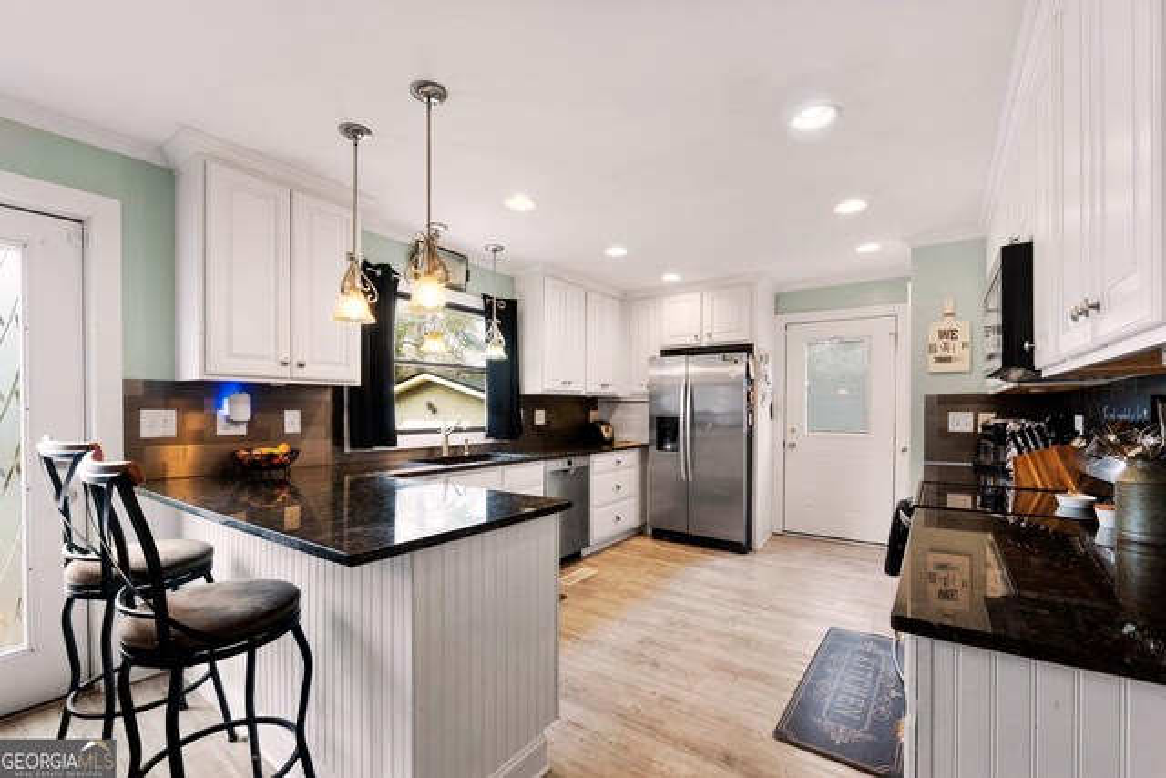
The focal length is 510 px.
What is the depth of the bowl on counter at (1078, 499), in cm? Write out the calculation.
Edge pixels: (1055, 498), (1096, 500)
Real span ≈ 12.9 cm
Apparent span = √((1096 - 1055)² + (500 - 498)²) = 41 px
Depth = focal length · real span / apparent span = 510 · 12.9 / 41 = 160.5 cm
